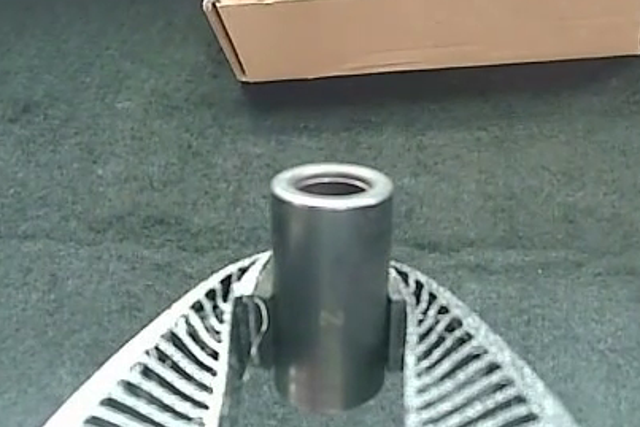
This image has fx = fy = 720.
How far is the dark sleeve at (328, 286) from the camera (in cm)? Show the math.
Real size: about 4.1 cm
Opposite edges: (328, 164), (328, 411)
Apparent size = 411 - 164 = 247 px
Distance = focal length * real size / apparent size = 720 * 4.1 / 247 = 12.0 cm
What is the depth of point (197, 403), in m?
0.095
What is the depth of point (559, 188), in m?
0.229
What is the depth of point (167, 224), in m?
0.249
